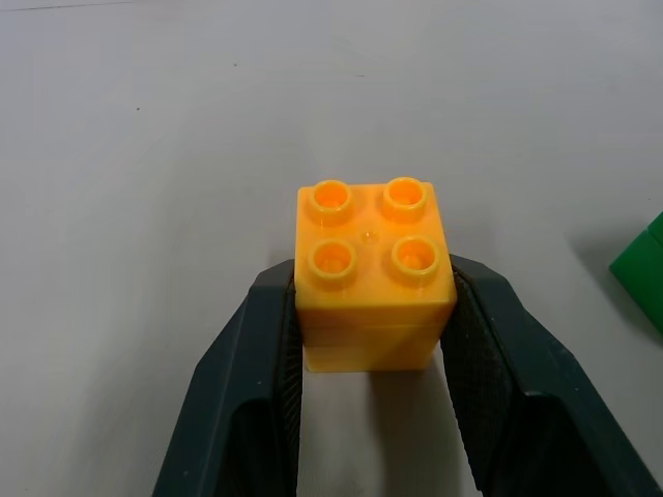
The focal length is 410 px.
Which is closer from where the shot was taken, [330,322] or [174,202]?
[330,322]

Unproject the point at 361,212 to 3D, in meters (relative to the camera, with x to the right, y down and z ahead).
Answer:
(0.006, -0.008, 0.089)

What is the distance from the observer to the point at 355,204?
0.090 metres

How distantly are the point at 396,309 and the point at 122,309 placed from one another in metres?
0.081

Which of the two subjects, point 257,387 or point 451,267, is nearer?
point 257,387

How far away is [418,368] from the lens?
0.100m

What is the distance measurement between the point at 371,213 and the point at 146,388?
0.070m

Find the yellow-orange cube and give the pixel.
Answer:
(371,272)

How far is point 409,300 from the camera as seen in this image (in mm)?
77

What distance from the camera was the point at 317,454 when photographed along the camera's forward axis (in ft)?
0.295

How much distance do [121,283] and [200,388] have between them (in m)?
0.074

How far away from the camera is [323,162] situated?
0.152 m

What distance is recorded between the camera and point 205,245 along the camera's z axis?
131 mm

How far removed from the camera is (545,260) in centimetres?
12.6

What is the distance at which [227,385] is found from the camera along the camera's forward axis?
60 mm

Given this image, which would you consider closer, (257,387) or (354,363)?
(257,387)

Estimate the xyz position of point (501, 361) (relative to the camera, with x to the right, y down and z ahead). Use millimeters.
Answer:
(25, 17, 61)
